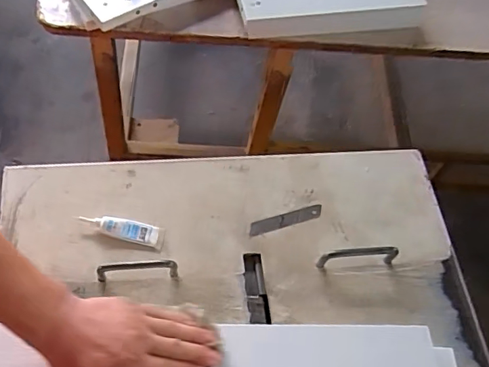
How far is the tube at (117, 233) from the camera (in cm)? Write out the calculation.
Endpoints: (78, 217), (162, 240)
Real size ~ 10.9 cm
Apparent size = sqrt((162 - 78)**2 + (240 - 217)**2) = 87 px
Focal length ~ 490 px
Depth = focal length * real size / apparent size = 490 * 10.9 / 87 = 61.4 cm
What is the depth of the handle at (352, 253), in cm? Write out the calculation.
Endpoints: (317, 259), (397, 255)
Real size ~ 9.7 cm
Apparent size = sqrt((397 - 317)**2 + (259 - 255)**2) = 80 px
Depth = focal length * real size / apparent size = 490 * 9.7 / 80 = 59.4 cm
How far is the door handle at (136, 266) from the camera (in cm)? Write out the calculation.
Endpoints: (96, 272), (177, 269)
Real size ~ 9.6 cm
Apparent size = sqrt((177 - 96)**2 + (272 - 269)**2) = 81 px
Depth = focal length * real size / apparent size = 490 * 9.6 / 81 = 58.1 cm
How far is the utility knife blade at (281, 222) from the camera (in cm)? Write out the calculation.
Endpoints: (249, 230), (321, 209)
Real size ~ 9.8 cm
Apparent size = sqrt((321 - 249)**2 + (230 - 209)**2) = 75 px
Depth = focal length * real size / apparent size = 490 * 9.8 / 75 = 64.0 cm
